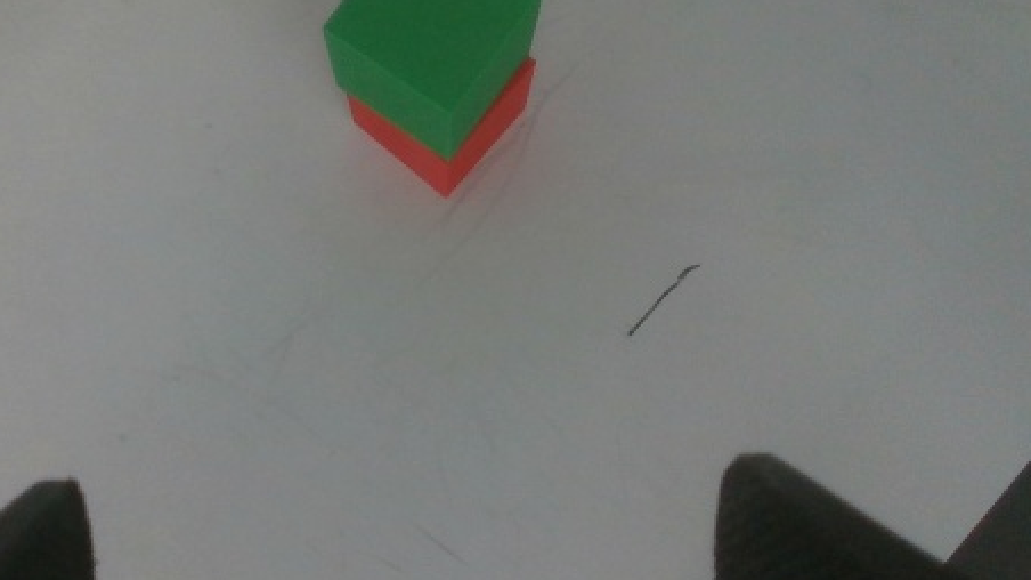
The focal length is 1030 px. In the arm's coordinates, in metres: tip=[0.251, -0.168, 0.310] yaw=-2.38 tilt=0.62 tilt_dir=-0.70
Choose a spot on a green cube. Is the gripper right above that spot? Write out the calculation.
Green cube: pixel (429, 26)
Spot straight below the gripper: (467, 536)
Offset right in the picture ≈ 0.001 m
Offset up in the picture ≈ 0.150 m
Picture right, in the arm's axes = (cos(yaw), sin(yaw)) = (cos(-2.38), sin(-2.38)) = (-0.724, -0.690)
Picture up, in the arm's axes = (-sin(yaw), cos(yaw)) = (0.690, -0.724)
Move = offset right × picture right + offset up × picture up = 0.001 × (-0.724, -0.690) + 0.150 × (0.690, -0.724) = (0.103, -0.109) m
Target = tip + move = (0.251, -0.168) + (0.103, -0.109) = (0.354, -0.277) m
Distance to move = √(0.103² + (-0.109)²) = 0.150 m
Lined up (within 0.02 m)? 0.150 ≥ 0.02, so no
